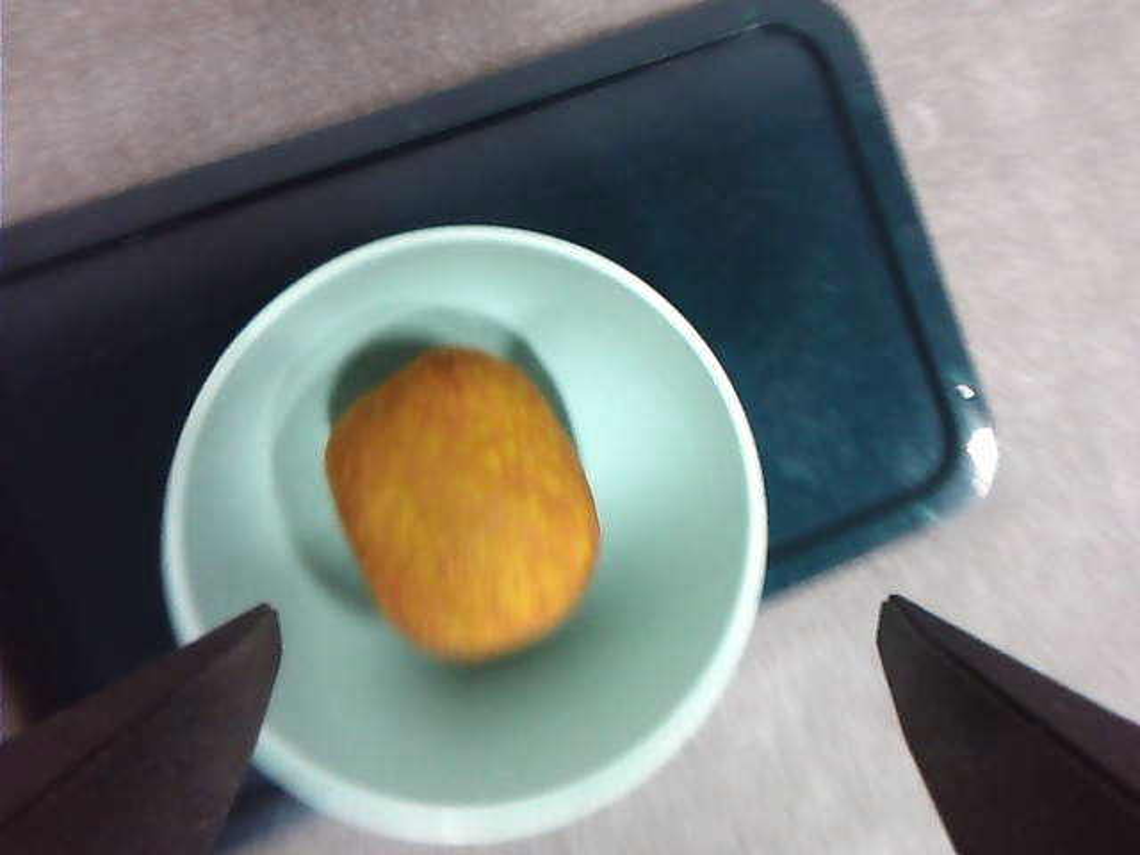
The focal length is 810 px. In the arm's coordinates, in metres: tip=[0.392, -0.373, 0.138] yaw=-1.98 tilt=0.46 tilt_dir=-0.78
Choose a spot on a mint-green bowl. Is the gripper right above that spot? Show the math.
Mint-green bowl: pixel (686, 401)
Spot straight below the gripper: (542, 578)
Error right in the image ≈ 0.034 m
Error up in the image ≈ 0.041 m
Image right, in the arm's axes = (cos(yaw), sin(yaw)) = (cos(-1.98), sin(-1.98)) = (-0.398, -0.917)
Image up, in the arm's axes = (-sin(yaw), cos(yaw)) = (0.917, -0.398)
Move = error right · image right + error up · image up = 0.034 · (-0.398, -0.917) + 0.041 · (0.917, -0.398) = (0.024, -0.047) m
Target = tip + move = (0.392, -0.373) + (0.024, -0.047) = (0.416, -0.420) m
Distance to move = √(0.024² + (-0.047)²) = 0.053 m
Lined up (within 0.02 m)? 0.053 ≥ 0.02, so no
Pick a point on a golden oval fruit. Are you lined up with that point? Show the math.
Golden oval fruit: pixel (464, 503)
Spot straight below the gripper: (542, 578)
Error right in the image ≈ -0.017 m
Error up in the image ≈ 0.018 m
Image right, in the arm's axes = (cos(yaw), sin(yaw)) = (cos(-1.98), sin(-1.98)) = (-0.398, -0.917)
Image up, in the arm's axes = (-sin(yaw), cos(yaw)) = (0.917, -0.398)
Move = error right · image right + error up · image up = -0.017 · (-0.398, -0.917) + 0.018 · (0.917, -0.398) = (0.023, 0.008) m
Target = tip + move = (0.392, -0.373) + (0.023, 0.008) = (0.415, -0.365) m
Distance to move = √(0.023² + 0.008²) = 0.024 m
Lined up (within 0.02 m)? 0.024 ≥ 0.02, so no
